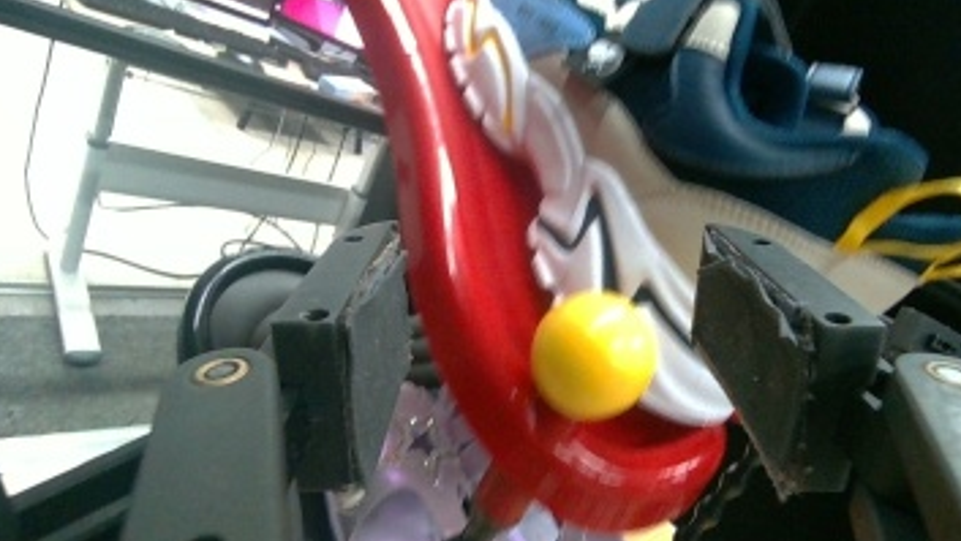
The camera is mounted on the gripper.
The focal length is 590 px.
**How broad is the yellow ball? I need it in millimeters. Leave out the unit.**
31

